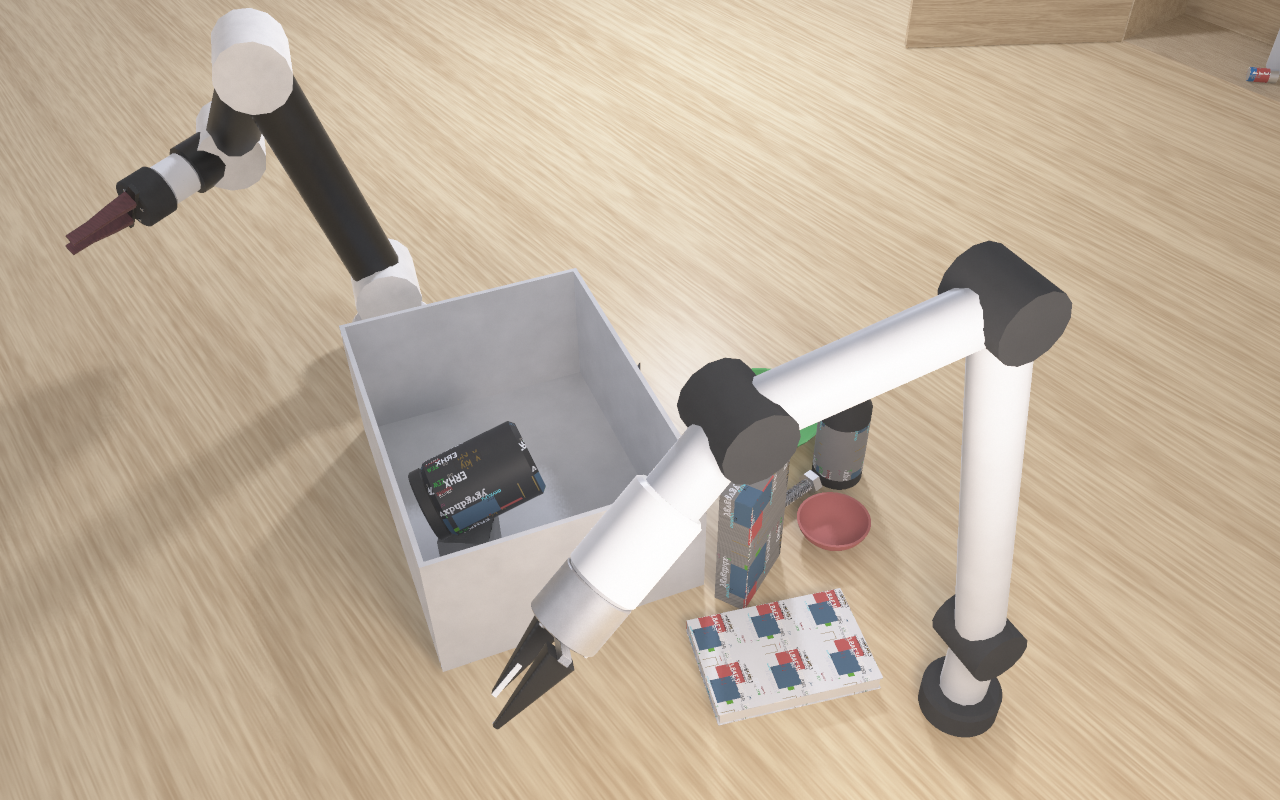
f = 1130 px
- The jar — real length (millimeters)?
- That's around 126 mm.
- How long is the book from one end to the other (millimeters)?
- 176 mm end to end.
- How wide do my fingers need to spread to hold the jar (millimeters)?
- roughly 86 mm
- Teleop here, how wide is the bowl @ (833,521) so I can set the jaws (millimeters)?
- Just about 84 mm.
